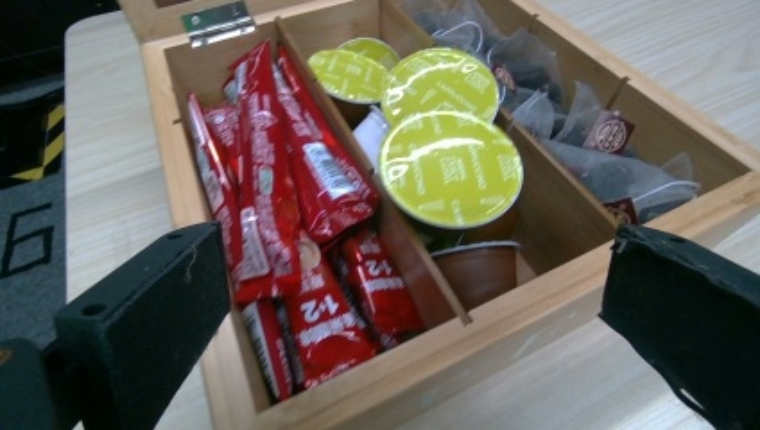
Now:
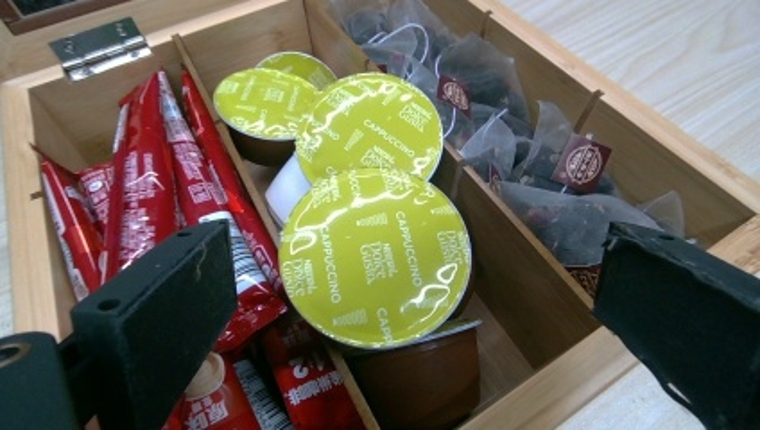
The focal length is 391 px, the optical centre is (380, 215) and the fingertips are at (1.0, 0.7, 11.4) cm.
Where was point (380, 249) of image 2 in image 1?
[454, 161]
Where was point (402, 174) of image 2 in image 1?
[470, 116]
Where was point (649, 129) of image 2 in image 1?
[666, 106]
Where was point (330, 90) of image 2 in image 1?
[410, 59]
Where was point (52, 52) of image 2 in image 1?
[182, 23]
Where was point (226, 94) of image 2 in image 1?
[316, 64]
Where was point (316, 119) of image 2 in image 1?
[398, 79]
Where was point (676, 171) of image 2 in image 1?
[687, 138]
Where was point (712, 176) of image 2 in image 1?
[716, 141]
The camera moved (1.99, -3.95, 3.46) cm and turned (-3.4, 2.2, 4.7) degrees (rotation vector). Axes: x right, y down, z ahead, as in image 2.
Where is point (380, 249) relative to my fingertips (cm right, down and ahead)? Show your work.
Same point in image 1: (454, 161)
Lens distortion: small
With the camera's turn undone = (454, 161) rotated by (3.4, -2.2, -4.7) degrees = (434, 132)
Shift in y = 132 - 249 = -117 px
Pixels from centre = 132 - 215 = -83 px
Depth = (focal length * move down - pixels from centre * move ahead) / shift = (391 * (-3.95) - (-83) * 3.46) / (-117) = (-1544.45 - (-287.18)) / (-117) = -1257.27 / (-117) = 10.7 cm
Right of the camera = (x - centre x) * depth / focal length = (380 - 380) * 10.7 / 391 = 0.0 cm
Down from the camera = (y - centre y) * depth / focal length = (249 - 215) * 10.7 / 391 = 0.9 cm
From the fingertips = (right, down, depth) - fingertips = (0.0, 0.9, 10.7) - (1.0, 0.7, 11.4) = (-1.0, 0.2, -0.7) cm
If I closed now, would that point be between the fingertips? yes
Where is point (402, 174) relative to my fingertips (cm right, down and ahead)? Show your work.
Same point in image 1: (470, 116)
Lens distortion: small
With the camera's turn undone = (470, 116) rotated by (3.4, -2.2, -4.7) degrees = (446, 85)
Shift in y = 85 - 174 = -89 px
Pixels from centre = 85 - 215 = -130 px
Depth = (focal length * move down - pixels from centre * move ahead) / shift = (391 * (-3.95) - (-130) * 3.46) / (-89) = (-1544.45 - (-449.8)) / (-89) = -1094.65 / (-89) = 12.3 cm
Right of the camera = (x - centre x) * depth / focal length = (402 - 380) * 12.3 / 391 = 0.7 cm
Down from the camera = (y - centre y) * depth / focal length = (174 - 215) * 12.3 / 391 = -1.3 cm
From the fingertips = (right, down, depth) - fingertips = (0.7, -1.3, 12.3) - (1.0, 0.7, 11.4) = (-0.3, -2.0, 0.9) cm
If I closed now, would that point be between the fingertips? maybe
